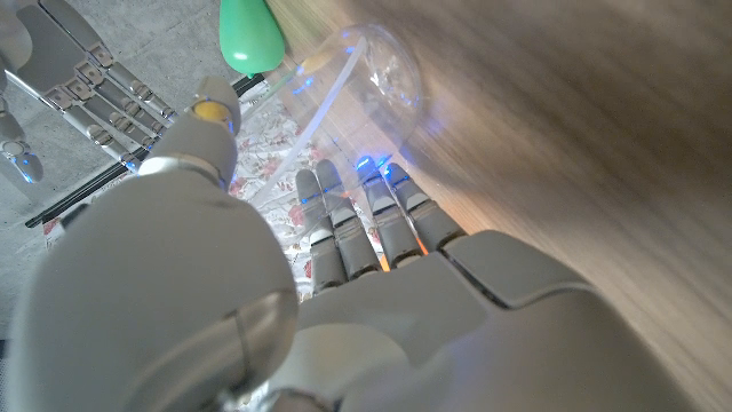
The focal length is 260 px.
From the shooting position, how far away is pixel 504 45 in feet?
0.251

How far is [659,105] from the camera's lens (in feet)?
0.180

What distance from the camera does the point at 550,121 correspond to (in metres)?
0.078

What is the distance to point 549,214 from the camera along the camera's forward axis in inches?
3.97

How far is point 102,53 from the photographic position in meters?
0.289

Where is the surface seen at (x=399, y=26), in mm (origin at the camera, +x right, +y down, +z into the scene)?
(17, -75, 113)

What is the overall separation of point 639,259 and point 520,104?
0.057m

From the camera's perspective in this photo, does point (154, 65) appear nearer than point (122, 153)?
No

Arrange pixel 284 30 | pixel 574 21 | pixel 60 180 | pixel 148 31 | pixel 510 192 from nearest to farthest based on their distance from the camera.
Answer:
pixel 574 21 → pixel 510 192 → pixel 284 30 → pixel 148 31 → pixel 60 180

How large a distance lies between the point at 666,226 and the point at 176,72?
3.375 ft

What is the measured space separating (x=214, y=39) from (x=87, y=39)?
2.000 feet

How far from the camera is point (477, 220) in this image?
0.154 metres

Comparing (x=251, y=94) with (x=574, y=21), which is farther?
(x=251, y=94)

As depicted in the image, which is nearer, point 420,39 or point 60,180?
point 420,39

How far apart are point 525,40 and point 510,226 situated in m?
0.081

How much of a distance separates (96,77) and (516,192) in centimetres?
43.4

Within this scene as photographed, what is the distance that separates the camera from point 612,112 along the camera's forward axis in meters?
0.063

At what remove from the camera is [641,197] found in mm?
68

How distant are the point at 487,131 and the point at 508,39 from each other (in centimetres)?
3.4

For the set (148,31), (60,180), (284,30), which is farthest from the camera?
(60,180)

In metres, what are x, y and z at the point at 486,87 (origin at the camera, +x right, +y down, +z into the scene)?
(0.045, -0.041, 0.092)

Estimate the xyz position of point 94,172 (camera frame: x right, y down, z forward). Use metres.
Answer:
(-0.881, -0.121, 0.849)

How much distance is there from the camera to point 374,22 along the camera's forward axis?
123mm
